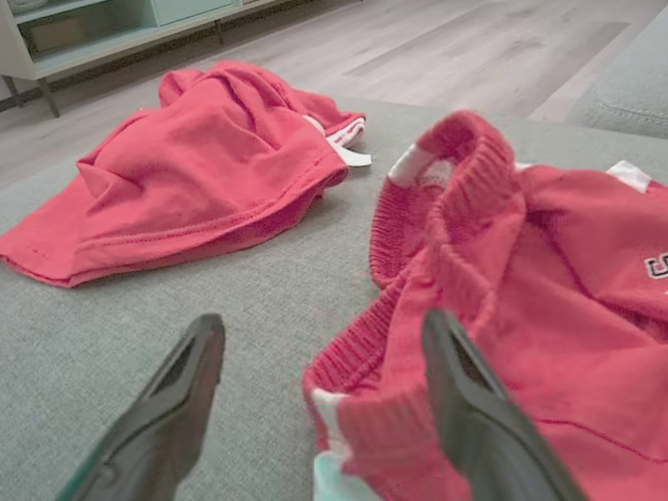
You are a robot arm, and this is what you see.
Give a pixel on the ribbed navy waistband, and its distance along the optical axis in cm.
No ribbed navy waistband in view

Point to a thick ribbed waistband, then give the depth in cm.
column 465, row 219, 19 cm

